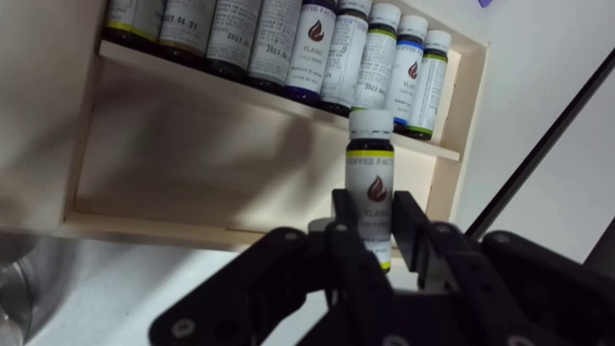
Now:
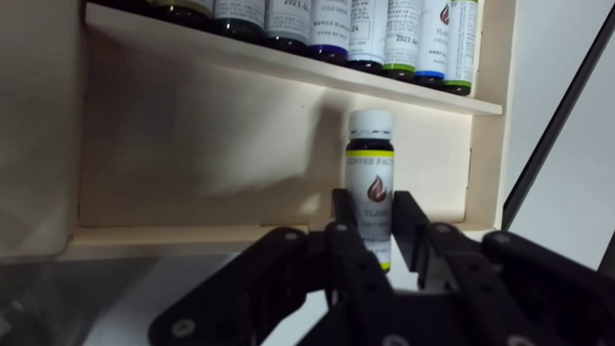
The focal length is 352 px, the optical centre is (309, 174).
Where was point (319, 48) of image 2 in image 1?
[293, 89]
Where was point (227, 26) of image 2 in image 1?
[215, 64]
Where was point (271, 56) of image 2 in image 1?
[248, 93]
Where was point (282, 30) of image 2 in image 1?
[261, 73]
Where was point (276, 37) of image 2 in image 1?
[256, 78]
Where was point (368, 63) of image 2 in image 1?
[335, 106]
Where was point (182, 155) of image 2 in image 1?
[166, 163]
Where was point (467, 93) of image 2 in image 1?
[427, 139]
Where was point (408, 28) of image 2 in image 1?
[376, 79]
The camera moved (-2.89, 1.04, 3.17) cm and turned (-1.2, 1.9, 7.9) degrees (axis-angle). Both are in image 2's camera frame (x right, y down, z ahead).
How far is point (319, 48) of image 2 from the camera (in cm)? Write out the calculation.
Same point in image 1: (293, 89)
Lens distortion: small
With the camera's turn undone = (293, 89) rotated by (1.2, -1.9, -7.9) degrees = (269, 85)
Disparity in x = 269 - 319 = -50 px
Pixels from centre = 269 - 309 = -40 px
Depth = (focal length * move right - pixels from centre * move ahead) / disparity = (352 * (-2.89) - (-40) * 3.17) / (-50) = (-1017.28 - (-126.8)) / (-50) = -890.48 / (-50) = 17.8 cm
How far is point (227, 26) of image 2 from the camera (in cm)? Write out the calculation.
Same point in image 1: (215, 64)
Lens distortion: small
With the camera's turn undone = (215, 64) rotated by (1.2, -1.9, -7.9) degrees = (187, 70)
Disparity in y = 70 - 26 = 44 px
Pixels from centre = 70 - 174 = -104 px
Depth = (focal length * move down - pixels from centre * move ahead) / disparity = (352 * 1.04 - (-104) * 3.17) / 44 = (366.08 - (-329.68)) / 44 = 695.76 / 44 = 15.8 cm
